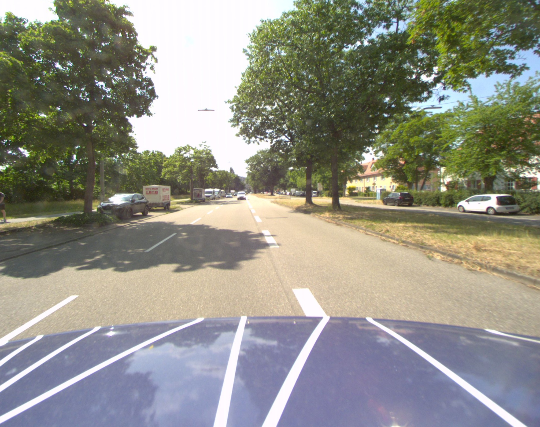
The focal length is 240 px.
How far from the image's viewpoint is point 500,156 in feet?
69.2

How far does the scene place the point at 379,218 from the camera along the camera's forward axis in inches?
521

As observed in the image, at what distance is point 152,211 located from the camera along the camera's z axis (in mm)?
21200

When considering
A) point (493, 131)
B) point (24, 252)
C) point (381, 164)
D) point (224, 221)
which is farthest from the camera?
point (381, 164)

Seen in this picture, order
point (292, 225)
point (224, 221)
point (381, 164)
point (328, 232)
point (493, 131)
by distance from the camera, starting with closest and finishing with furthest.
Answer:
point (328, 232) → point (292, 225) → point (224, 221) → point (493, 131) → point (381, 164)

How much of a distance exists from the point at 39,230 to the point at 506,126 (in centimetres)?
3091

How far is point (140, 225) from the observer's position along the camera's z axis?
12.8m

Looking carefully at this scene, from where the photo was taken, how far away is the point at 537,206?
61.6 ft

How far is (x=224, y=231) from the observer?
10471 millimetres

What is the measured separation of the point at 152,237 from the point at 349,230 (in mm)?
7852

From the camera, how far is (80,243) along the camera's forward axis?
8.27 meters

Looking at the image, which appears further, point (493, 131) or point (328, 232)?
point (493, 131)

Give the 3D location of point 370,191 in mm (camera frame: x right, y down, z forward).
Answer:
(26152, -6002, 68352)

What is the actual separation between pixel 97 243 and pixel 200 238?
147 inches

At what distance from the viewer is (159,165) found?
56.8 m

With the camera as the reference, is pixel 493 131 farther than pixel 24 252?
Yes

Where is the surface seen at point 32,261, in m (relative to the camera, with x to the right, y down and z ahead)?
(-6.46, 1.32, 6.06)

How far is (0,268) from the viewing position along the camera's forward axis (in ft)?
18.0

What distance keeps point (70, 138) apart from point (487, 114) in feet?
93.7

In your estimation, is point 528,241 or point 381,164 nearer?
point 528,241

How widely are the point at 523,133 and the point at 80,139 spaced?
2968 cm

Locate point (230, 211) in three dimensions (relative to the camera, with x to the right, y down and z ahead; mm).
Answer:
(-3652, -198, 21226)

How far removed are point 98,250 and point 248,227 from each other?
624 centimetres
